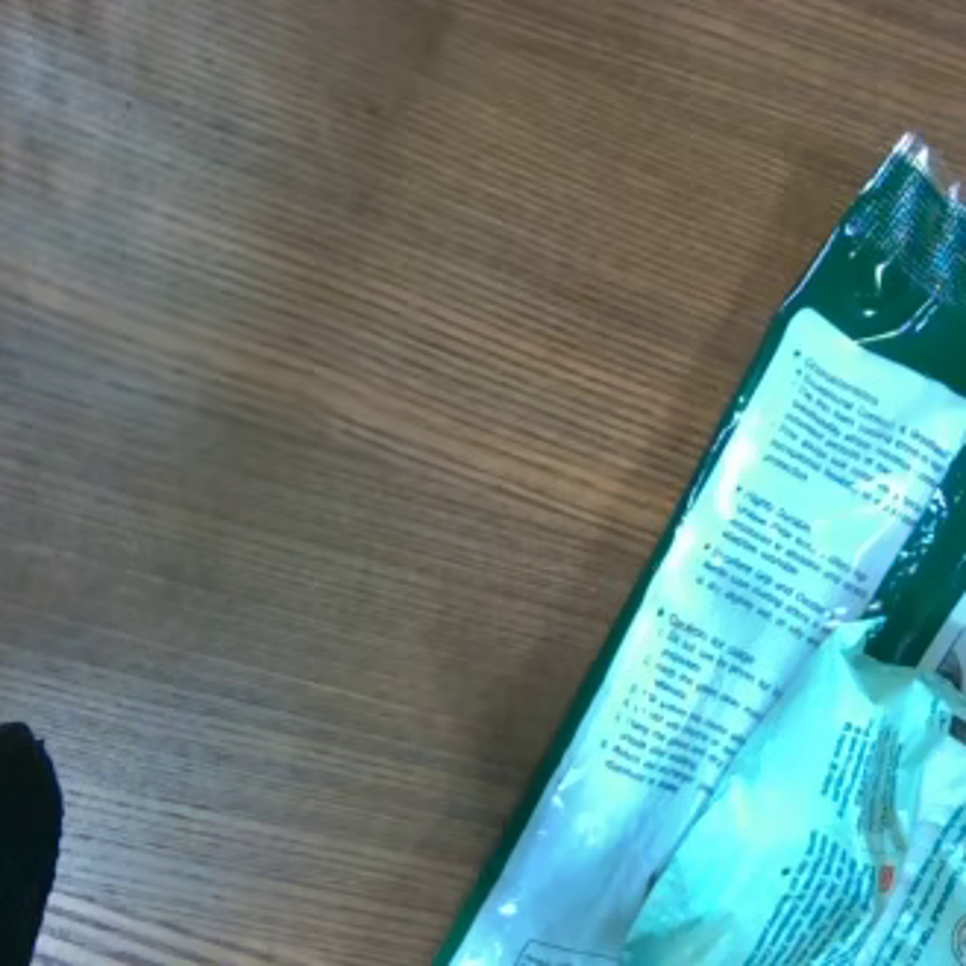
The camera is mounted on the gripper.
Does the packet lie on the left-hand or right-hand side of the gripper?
right
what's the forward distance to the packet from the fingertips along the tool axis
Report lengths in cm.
around 11.8 centimetres
